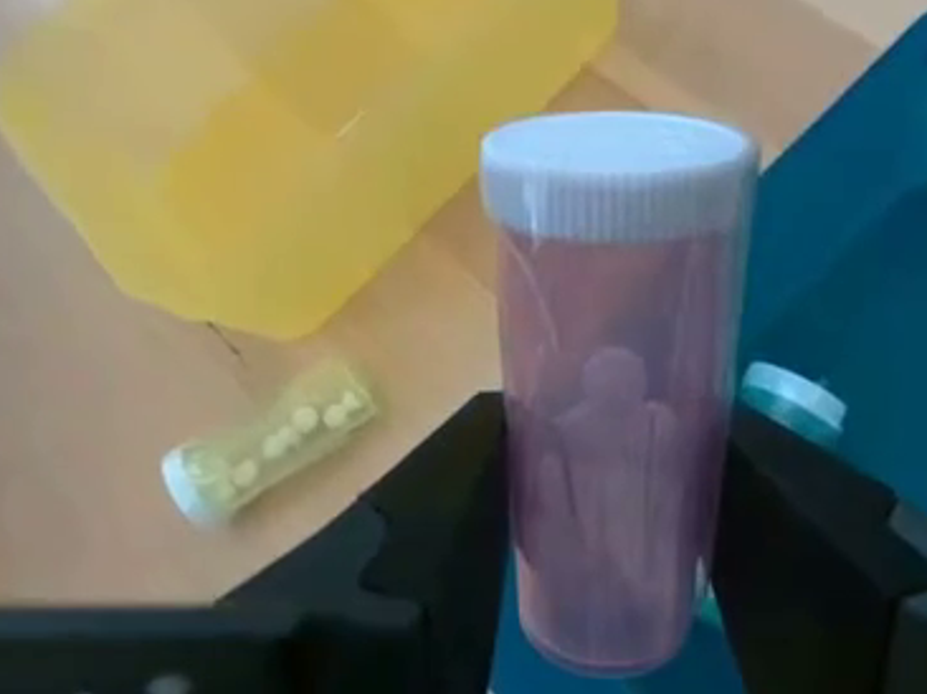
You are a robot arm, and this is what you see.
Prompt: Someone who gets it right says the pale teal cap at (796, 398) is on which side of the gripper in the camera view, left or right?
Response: Right.

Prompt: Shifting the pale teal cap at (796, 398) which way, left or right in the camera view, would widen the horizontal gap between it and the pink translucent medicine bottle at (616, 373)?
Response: Right.

